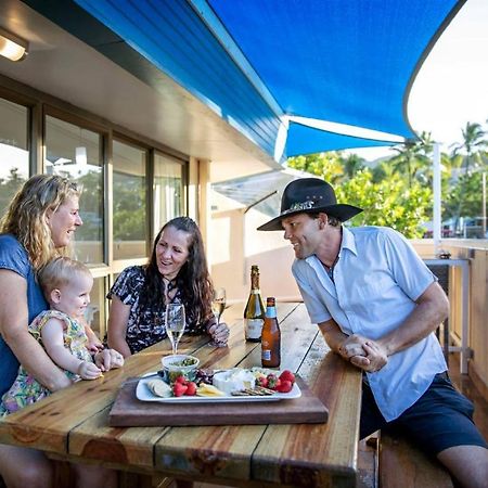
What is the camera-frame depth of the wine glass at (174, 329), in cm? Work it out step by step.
Edge pixels: (175, 303), (175, 354)
True span across the view ≈ 17.9 cm
Span in pixels = 354 - 303 = 51 px
Focal length ≈ 500 px
Depth = focal length × true span / span in pixels = 500 × 17.9 / 51 = 175.5 cm
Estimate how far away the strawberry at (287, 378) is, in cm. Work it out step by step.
Edge pixels: (279, 376), (295, 380)
True span across the view ≈ 4.7 cm
Span in pixels = √((295 - 279)² + (380 - 376)²) = 16 px
Depth = focal length × true span / span in pixels = 500 × 4.7 / 16 = 146.9 cm
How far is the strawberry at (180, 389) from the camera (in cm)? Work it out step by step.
Edge pixels: (178, 381), (178, 397)
True span across the view ≈ 4.0 cm
Span in pixels = 397 - 381 = 16 px
Depth = focal length × true span / span in pixels = 500 × 4.0 / 16 = 125.0 cm
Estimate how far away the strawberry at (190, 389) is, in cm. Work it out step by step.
Edge pixels: (190, 381), (190, 395)
True span across the view ≈ 3.7 cm
Span in pixels = 395 - 381 = 14 px
Depth = focal length × true span / span in pixels = 500 × 3.7 / 14 = 132.1 cm
